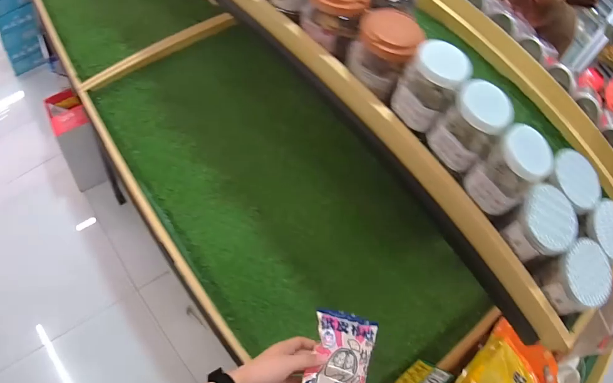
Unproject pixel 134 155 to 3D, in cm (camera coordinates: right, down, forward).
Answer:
(-45.2, -10.1, 94.5)

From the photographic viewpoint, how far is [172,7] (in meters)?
1.29

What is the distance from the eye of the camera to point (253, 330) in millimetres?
770

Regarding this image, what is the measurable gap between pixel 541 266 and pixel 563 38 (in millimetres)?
949

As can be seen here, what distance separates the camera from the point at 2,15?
4.588 feet

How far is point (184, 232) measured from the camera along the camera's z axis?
34.07 inches

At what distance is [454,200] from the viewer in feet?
1.73

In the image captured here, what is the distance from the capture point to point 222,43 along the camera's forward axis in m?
1.07

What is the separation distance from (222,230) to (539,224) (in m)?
0.67

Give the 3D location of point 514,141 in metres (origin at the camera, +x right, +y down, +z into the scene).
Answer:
(0.250, -0.063, 0.410)

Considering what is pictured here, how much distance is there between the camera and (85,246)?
1369 mm

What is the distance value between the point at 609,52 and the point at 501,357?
3824mm

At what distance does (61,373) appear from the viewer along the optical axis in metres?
1.02

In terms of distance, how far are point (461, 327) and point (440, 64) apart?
0.66m

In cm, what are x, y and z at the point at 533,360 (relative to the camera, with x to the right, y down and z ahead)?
(54.4, 38.1, 72.2)

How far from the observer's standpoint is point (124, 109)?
3.284 feet
